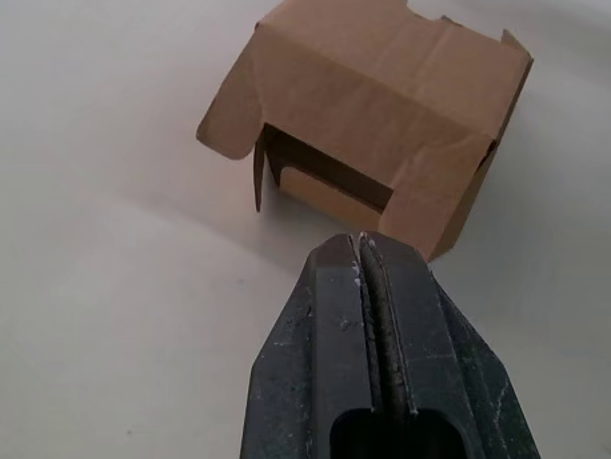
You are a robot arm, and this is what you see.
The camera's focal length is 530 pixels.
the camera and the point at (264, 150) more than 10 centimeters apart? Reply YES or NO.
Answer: YES.
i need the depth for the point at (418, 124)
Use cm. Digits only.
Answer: 19.8
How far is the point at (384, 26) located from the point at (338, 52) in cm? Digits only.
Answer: 3.3
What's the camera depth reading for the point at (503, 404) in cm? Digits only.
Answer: 6.1
